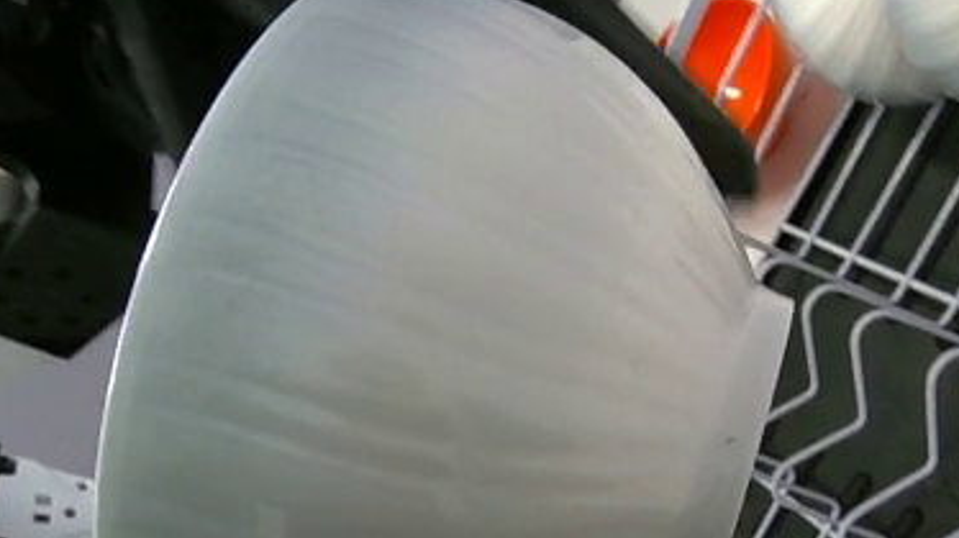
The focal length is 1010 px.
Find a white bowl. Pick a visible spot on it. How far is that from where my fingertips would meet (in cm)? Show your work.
Where the fingertips would meet: at (426, 535), depth ≈ 14.9 cm
White bowl: at (452, 344), depth ≈ 10.6 cm
Ahead = object depth - fingertip depth = 10.6 - 14.9 = -4.3 cm
Right of the fingertips ≈ 0.4 cm
Down from the fingertips ≈ -2.5 cm
Total distance = √(ahead² + right² + down²) = √((-4.3)² + 0.4² + (-2.5)²) = 5.0 cm
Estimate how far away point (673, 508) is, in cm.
12.1
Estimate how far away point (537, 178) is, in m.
0.112
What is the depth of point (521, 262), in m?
0.110
